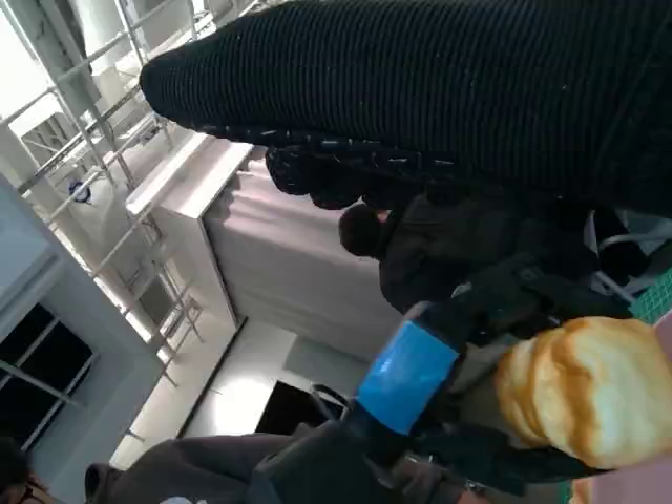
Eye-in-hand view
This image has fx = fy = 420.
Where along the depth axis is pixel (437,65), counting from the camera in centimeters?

17.4 cm

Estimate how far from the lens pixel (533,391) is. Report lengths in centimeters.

17.8 cm

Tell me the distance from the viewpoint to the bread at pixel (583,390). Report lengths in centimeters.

16.4 cm

